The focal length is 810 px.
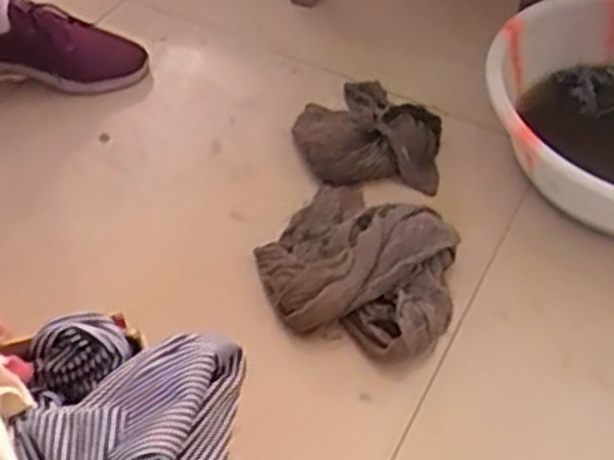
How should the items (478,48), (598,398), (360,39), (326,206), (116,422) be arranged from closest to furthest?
(116,422) < (598,398) < (326,206) < (478,48) < (360,39)

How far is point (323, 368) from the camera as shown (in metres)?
0.746

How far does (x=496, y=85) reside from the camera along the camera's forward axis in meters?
0.816

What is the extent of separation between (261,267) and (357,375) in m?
0.138

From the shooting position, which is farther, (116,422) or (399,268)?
(399,268)

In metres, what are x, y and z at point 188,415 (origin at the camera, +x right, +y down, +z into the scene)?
(-0.057, 0.089, 0.398)

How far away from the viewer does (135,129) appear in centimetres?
94.5

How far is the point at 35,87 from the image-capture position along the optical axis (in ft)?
3.039

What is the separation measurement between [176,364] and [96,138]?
1.723 ft

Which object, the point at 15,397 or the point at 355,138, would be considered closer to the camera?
the point at 15,397

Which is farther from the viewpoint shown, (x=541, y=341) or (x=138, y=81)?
(x=138, y=81)

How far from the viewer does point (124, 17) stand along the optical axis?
109.6cm

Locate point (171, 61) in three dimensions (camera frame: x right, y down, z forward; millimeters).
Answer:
(-170, -212, 1037)

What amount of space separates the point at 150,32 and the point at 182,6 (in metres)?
0.057

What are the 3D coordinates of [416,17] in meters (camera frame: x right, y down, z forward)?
(0.157, -0.304, 1.150)

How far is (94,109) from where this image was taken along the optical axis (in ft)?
3.051

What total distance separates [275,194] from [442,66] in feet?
1.317

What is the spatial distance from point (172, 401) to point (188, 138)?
55.2 cm

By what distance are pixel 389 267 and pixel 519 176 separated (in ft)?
0.727

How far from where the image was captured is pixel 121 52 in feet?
3.147

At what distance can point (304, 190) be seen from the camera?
857 millimetres

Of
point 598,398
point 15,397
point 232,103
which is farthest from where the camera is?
point 232,103

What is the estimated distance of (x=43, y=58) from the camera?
0.912m
